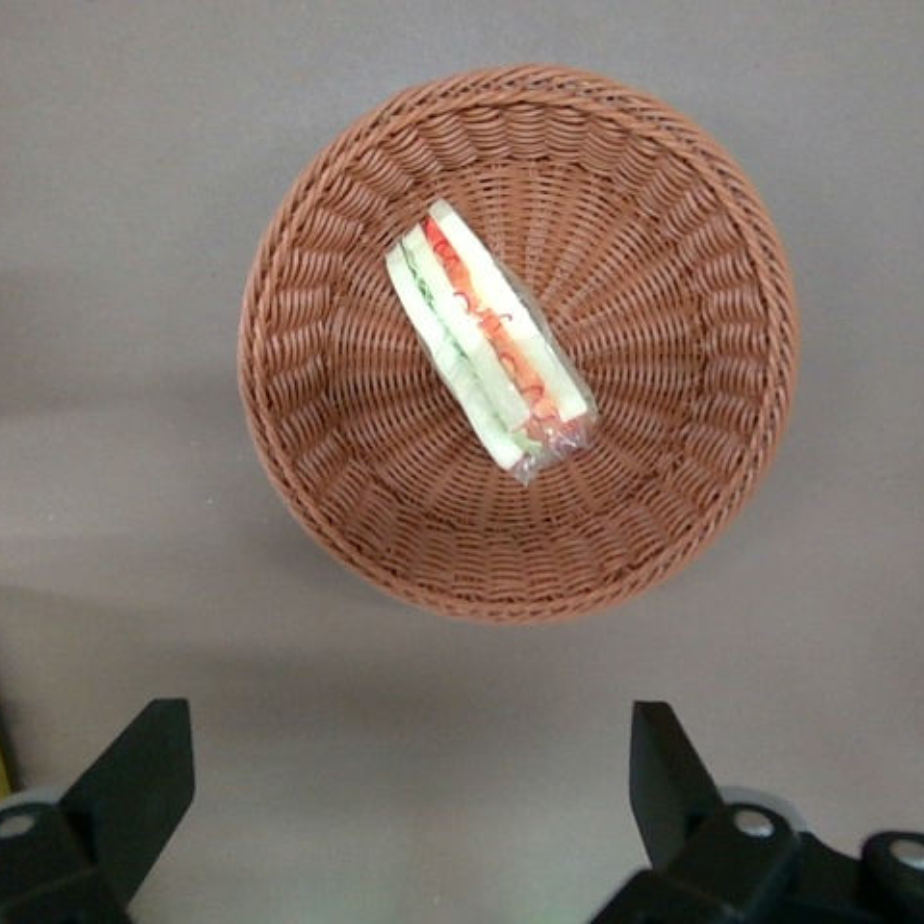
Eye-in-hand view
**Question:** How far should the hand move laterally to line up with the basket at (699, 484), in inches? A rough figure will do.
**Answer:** Right 6 in.

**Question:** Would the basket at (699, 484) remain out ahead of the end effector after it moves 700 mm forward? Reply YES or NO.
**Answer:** NO.

